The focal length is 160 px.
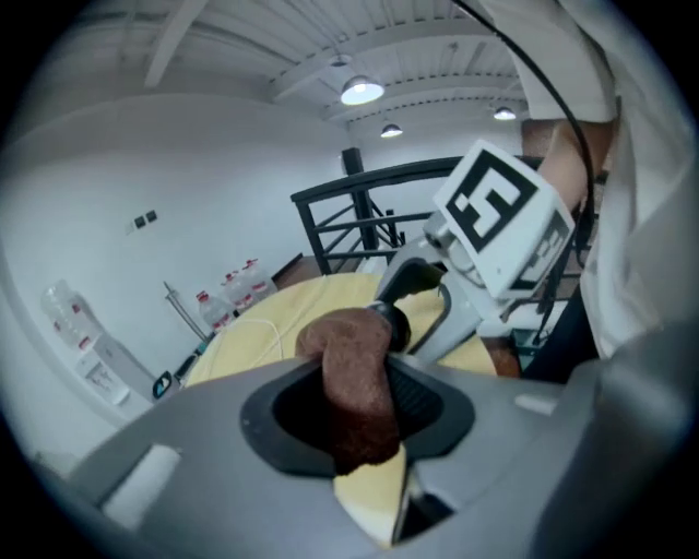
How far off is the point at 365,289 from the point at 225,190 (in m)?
1.87

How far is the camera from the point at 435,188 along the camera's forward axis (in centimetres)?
336.5

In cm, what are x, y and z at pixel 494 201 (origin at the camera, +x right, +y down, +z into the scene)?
(8.3, -4.3, 7.2)

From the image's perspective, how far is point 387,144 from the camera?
3.80 meters

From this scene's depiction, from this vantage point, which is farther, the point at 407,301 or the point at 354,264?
the point at 354,264

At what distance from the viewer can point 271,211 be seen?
6.277 ft

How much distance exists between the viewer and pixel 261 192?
1.75 m

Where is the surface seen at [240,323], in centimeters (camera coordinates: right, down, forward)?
(-29.2, 12.8, 38.4)

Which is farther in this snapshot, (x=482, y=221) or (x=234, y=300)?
(x=234, y=300)

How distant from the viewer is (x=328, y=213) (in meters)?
2.83

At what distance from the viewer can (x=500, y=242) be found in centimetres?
7.0

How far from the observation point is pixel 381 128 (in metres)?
3.58

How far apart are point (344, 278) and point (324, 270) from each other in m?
0.60

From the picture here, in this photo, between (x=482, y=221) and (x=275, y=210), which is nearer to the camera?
(x=482, y=221)

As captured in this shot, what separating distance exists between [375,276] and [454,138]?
5.21m

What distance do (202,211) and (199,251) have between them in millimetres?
384

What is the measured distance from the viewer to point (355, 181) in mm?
666

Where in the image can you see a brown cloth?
(355, 376)
